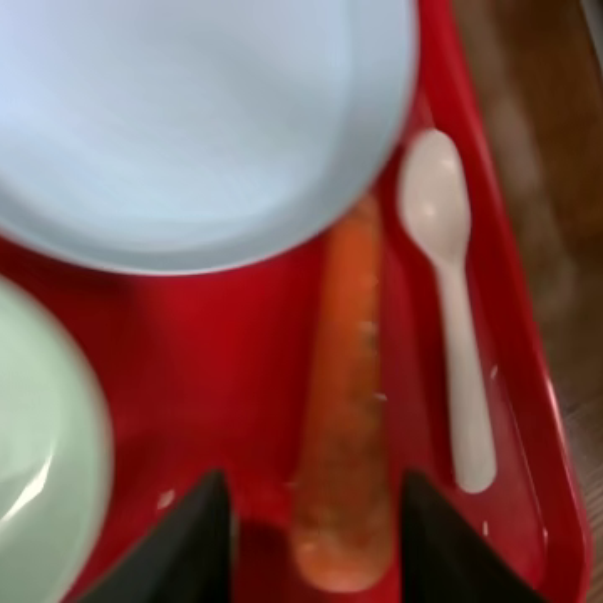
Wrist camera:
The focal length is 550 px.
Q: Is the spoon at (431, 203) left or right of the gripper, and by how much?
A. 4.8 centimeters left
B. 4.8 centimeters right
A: B
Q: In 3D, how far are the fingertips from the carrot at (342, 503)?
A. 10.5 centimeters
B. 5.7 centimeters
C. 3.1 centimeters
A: A
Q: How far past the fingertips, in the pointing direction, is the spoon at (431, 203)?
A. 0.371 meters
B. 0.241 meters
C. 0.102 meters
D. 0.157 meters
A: D
